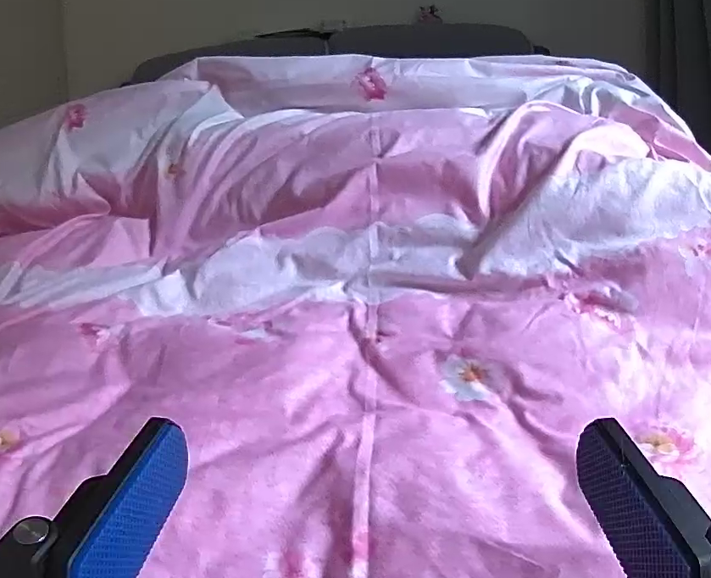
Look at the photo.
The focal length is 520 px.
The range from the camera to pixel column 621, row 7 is two hundred twelve centimetres.
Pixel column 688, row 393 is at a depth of forty-three centimetres.
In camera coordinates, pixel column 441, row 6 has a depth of two hundred twenty-one centimetres.
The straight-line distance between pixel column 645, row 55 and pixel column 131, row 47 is two hundred sixty-two centimetres.
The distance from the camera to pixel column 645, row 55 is two hundred twenty centimetres.
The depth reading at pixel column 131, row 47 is two hundred twenty-six centimetres.
